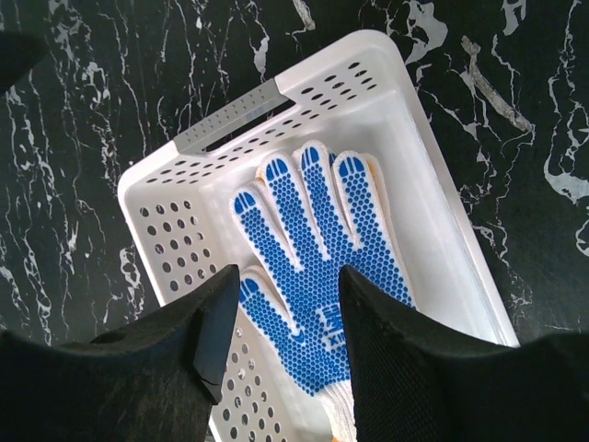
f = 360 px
The approach-axis offset between the TCP and the basket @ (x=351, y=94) is 5.5 inches.
The approach-axis offset between the TCP and the glove is 3.4 inches.
To bring the tool in line with the basket, nudge it right.
